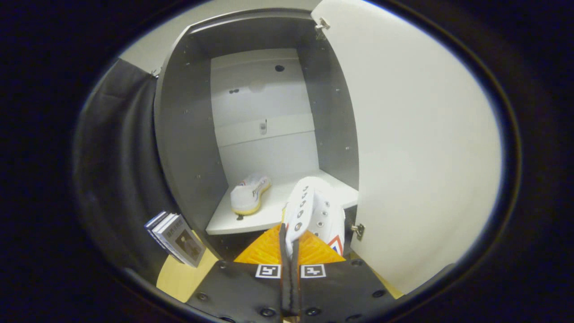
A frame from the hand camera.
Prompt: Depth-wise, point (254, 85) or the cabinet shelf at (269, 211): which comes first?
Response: The cabinet shelf at (269, 211)

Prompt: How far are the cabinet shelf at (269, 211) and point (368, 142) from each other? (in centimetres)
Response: Around 25.2 cm

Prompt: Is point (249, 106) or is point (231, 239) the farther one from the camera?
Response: Point (249, 106)

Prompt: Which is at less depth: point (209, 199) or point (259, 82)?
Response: Point (209, 199)

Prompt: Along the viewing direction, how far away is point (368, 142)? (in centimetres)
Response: Around 23.7 cm

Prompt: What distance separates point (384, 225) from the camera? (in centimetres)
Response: Around 21.9 cm

